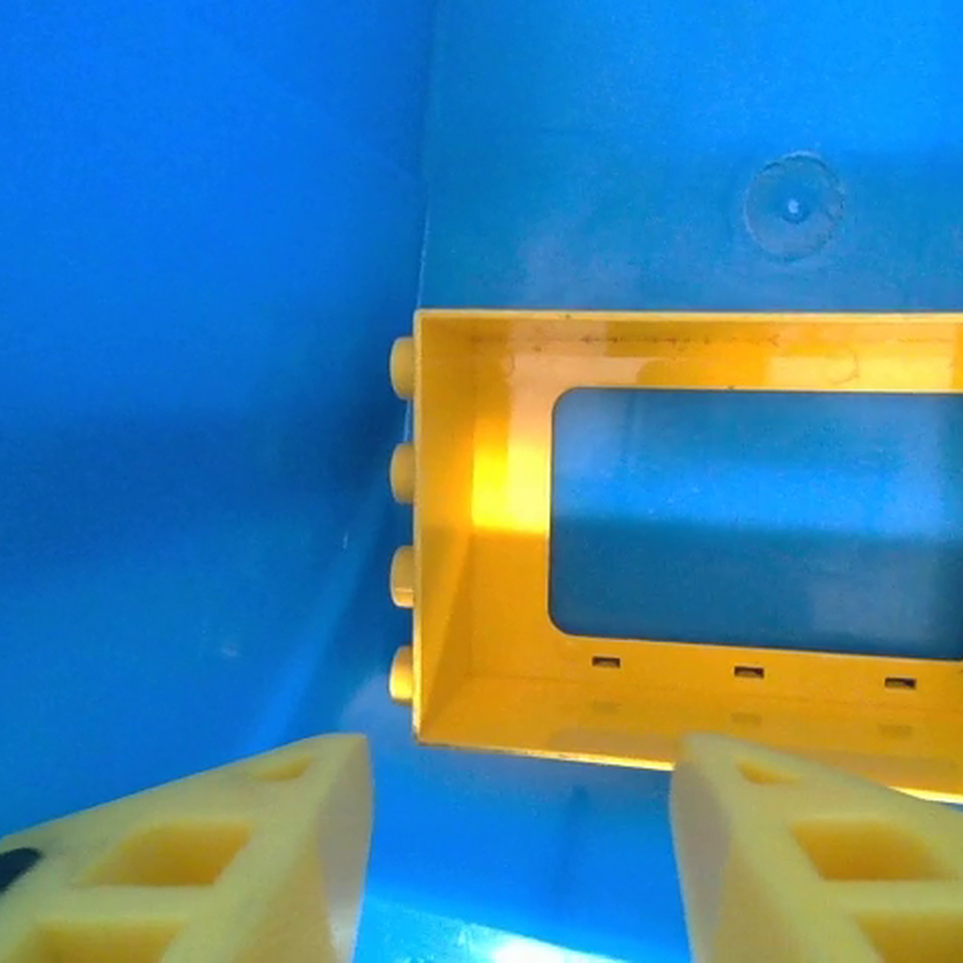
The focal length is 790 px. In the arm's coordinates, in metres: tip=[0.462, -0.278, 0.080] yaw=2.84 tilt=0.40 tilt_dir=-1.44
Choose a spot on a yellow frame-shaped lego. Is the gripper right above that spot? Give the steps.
Yellow frame-shaped lego: at (480, 584)
Going straight down, the gripper lands at: (568, 658)
Error right in the picture ≈ -0.016 m
Error up in the picture ≈ 0.013 m
Picture right, in the arm's axes = (cos(yaw), sin(yaw)) = (cos(2.84), sin(2.84)) = (-0.955, 0.297)
Picture up, in the arm's axes = (-sin(yaw), cos(yaw)) = (-0.297, -0.955)
Move = error right × picture right + error up × picture up = -0.016 × (-0.955, 0.297) + 0.013 × (-0.297, -0.955) = (0.011, -0.017) m
Target = tip + move = (0.462, -0.278) + (0.011, -0.017) = (0.473, -0.295) m
Distance to move = √(0.011² + (-0.017)²) = 0.02025 m
Lined up (within 0.02 m)? 0.02025 ≥ 0.02, so no
